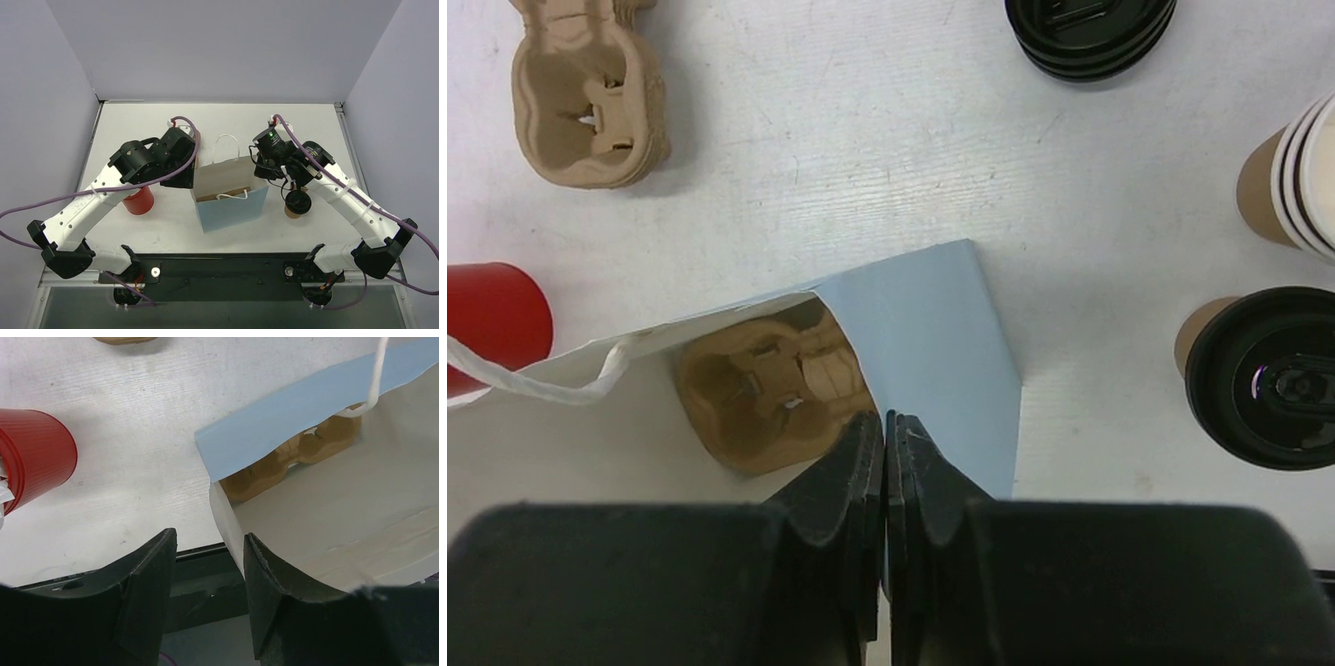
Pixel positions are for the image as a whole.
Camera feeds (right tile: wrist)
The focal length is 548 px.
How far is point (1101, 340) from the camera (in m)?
0.360
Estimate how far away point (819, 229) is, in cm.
39.6
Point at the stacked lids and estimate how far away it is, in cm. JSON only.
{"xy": [1093, 35], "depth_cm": 30.0}
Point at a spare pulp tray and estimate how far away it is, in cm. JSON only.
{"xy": [586, 91], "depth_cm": 40.4}
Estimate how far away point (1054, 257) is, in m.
0.360
